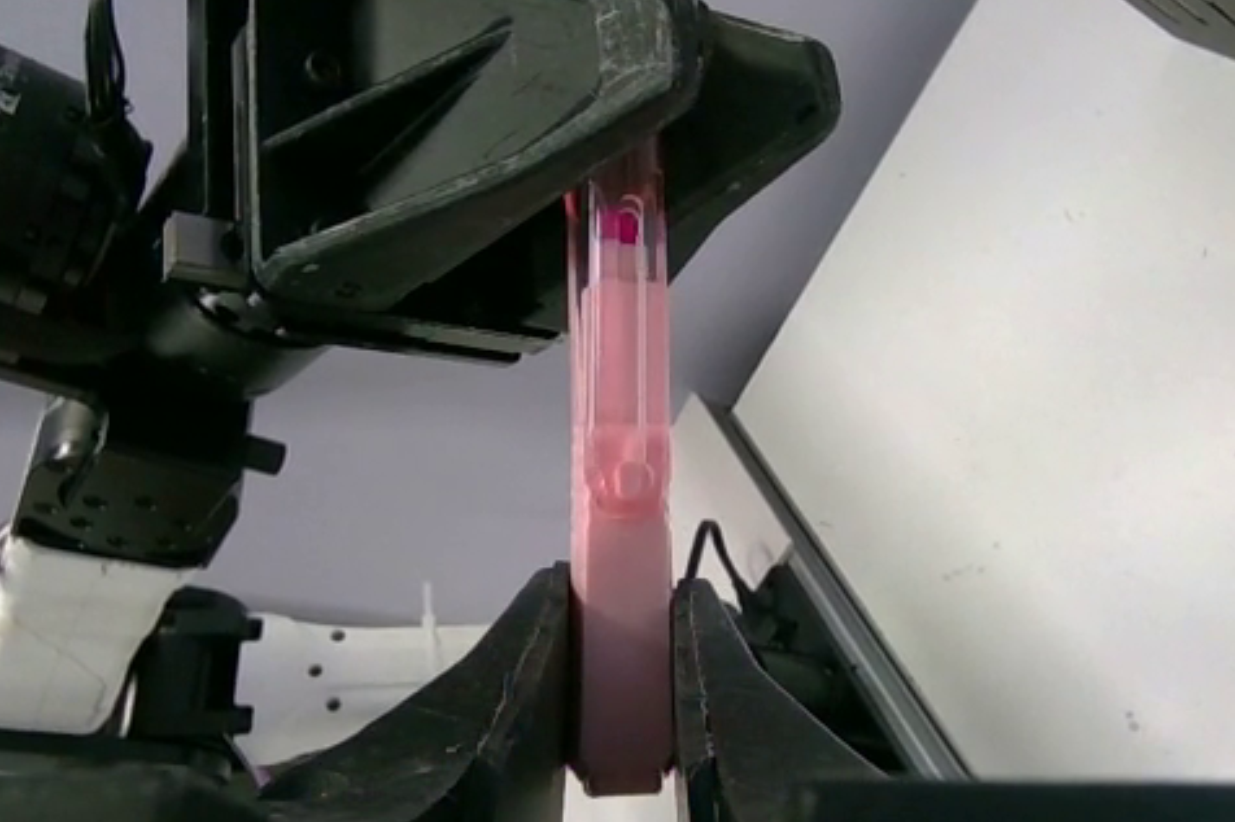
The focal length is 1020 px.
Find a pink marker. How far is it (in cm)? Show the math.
Pixel: (618, 221)
Edge pixels: (573, 468), (667, 467)
Size in pixels = sqrt((667 - 573)^2 + (468 - 467)^2) = 94 px
Actual size ≈ 1.2 cm
Distance = focal length * actual size / size in pixels = 1020 * 1.2 / 94 = 13.0 cm
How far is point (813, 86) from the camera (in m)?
0.136
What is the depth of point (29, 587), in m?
0.346
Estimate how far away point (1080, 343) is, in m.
0.522
